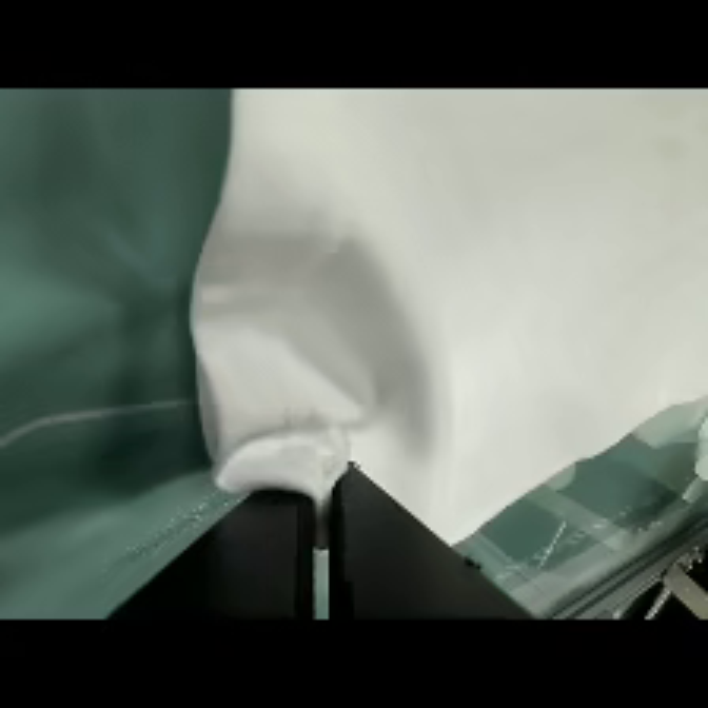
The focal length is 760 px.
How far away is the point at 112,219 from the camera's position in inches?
4.36

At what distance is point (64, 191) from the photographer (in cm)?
10.4

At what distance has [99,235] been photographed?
0.111 meters

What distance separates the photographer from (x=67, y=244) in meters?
0.108

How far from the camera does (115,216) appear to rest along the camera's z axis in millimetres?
111
